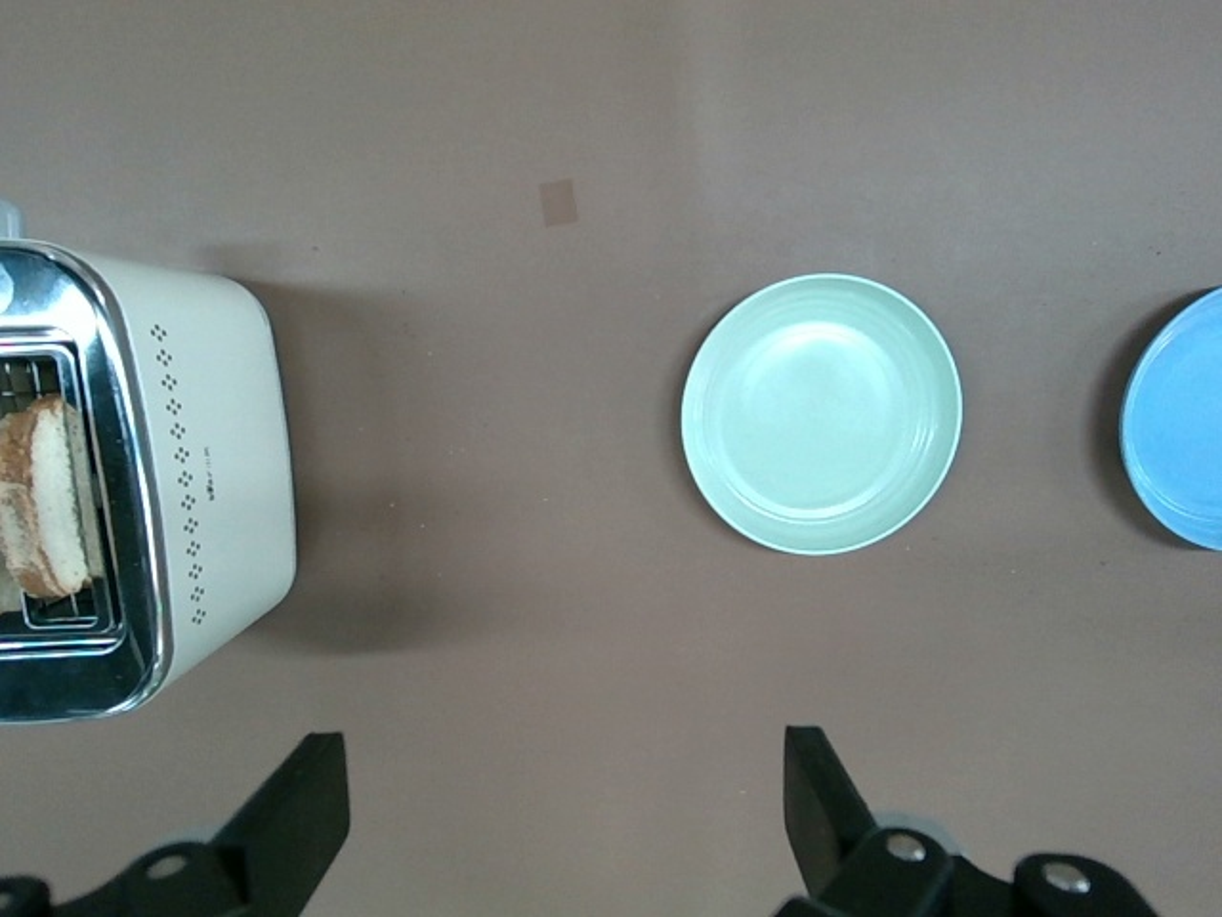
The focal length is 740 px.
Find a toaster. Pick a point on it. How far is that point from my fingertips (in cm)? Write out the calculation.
Where the fingertips would meet: pixel (570, 746), depth ≈ 16.4 cm
Toaster: pixel (163, 354), depth ≈ 39.3 cm
Forward = object depth − fingertip depth = 39.3 − 16.4 = 22.9 cm
Right of the fingertips ≈ -23.3 cm
Down from the fingertips ≈ -12.2 cm
Total distance = √(forward² + right² + down²) = √(22.9² + (-23.3)² + (-12.2)²) = 34.9 cm
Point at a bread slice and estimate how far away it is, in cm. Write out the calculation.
Position in the image: (48, 520)
Edge pixels: (31, 405), (56, 597)
Size in the image = √((56 − 31)² + (597 − 405)²) = 194 px
Actual size ≈ 9.8 cm
Depth = focal length × actual size / size in the image = 740 × 9.8 / 194 = 37.4 cm
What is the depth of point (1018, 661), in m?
0.575
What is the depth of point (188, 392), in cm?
41.2
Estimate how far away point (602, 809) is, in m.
0.596
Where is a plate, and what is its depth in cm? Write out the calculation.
Position in the image: (821, 411)
Edge pixels: (682, 413), (961, 413)
Size in the image = 961 − 682 = 279 px
Actual size ≈ 20.1 cm
Depth = focal length × actual size / size in the image = 740 × 20.1 / 279 = 53.3 cm
